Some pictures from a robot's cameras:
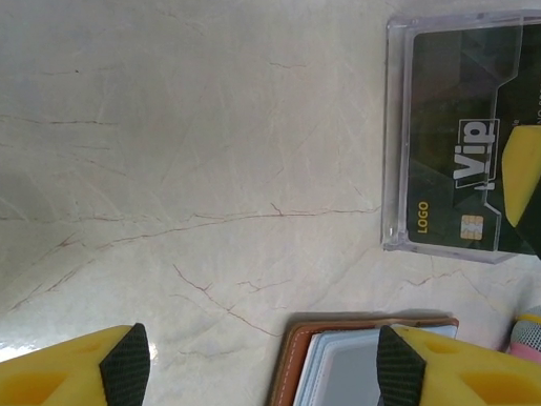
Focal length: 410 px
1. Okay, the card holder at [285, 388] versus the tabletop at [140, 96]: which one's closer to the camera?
the tabletop
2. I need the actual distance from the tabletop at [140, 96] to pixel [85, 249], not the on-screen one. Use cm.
4.5cm
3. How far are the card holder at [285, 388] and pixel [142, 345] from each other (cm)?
roughly 9.6cm
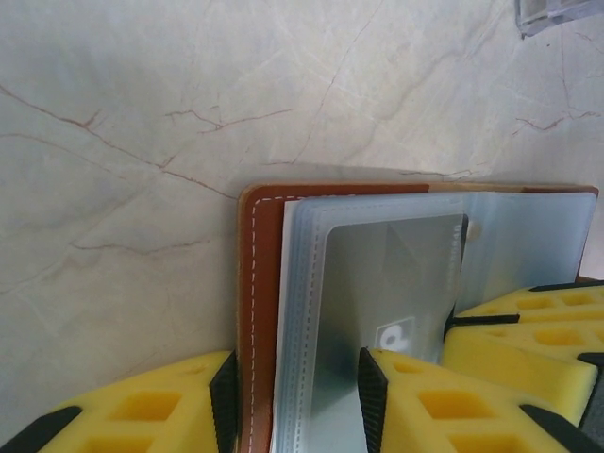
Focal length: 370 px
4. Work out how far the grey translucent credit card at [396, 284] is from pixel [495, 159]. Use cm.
Around 6.1cm.
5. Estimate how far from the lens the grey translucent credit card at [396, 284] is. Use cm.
9.7cm.
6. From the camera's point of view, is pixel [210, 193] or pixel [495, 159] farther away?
Farther: pixel [495, 159]
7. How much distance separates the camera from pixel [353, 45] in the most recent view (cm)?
Estimated at 8.7cm.
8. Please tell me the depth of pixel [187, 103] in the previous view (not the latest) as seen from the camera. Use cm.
Roughly 12.1cm from the viewpoint.
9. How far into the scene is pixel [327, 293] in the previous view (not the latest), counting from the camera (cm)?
Estimated at 18.4cm.
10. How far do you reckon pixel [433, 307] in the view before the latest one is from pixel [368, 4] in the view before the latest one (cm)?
Somewhere around 18.1cm.
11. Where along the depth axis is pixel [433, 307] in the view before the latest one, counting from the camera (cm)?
25.6cm from the camera.
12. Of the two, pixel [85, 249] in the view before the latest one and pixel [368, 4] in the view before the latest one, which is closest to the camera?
The closer one is pixel [85, 249] in the view before the latest one.
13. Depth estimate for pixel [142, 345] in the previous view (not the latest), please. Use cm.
It's about 9.0cm away.
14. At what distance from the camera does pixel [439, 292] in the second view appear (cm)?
Looks like 10.8cm.
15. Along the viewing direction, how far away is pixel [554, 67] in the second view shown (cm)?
Depth: 12.7cm.
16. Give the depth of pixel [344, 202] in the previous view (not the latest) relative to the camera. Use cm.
17.9cm or so.
